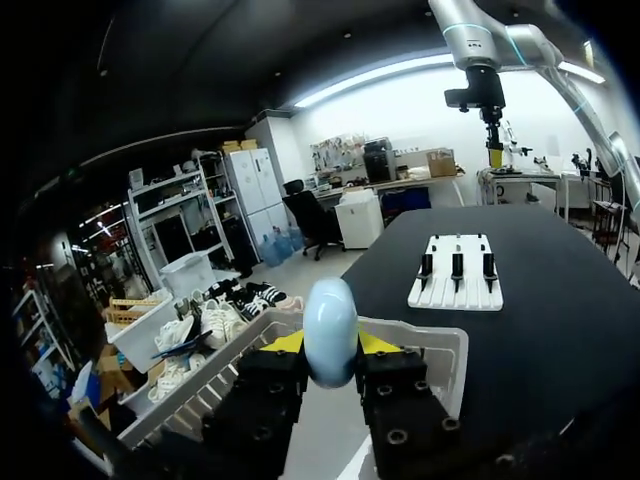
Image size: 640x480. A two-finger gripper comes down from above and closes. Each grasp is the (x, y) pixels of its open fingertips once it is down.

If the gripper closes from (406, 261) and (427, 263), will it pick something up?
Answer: No

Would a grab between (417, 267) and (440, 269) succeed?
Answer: Yes

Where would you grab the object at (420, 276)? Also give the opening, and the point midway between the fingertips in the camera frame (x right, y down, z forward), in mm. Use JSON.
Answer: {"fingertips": [[415, 274], [436, 276]], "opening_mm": 41, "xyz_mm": [165, 43, 358]}

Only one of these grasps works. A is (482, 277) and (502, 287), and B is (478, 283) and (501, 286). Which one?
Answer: B

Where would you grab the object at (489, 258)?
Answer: [[477, 272], [499, 272]]

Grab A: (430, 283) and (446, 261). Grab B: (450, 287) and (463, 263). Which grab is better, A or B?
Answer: B

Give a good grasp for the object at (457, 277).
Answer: [[446, 276], [468, 276]]

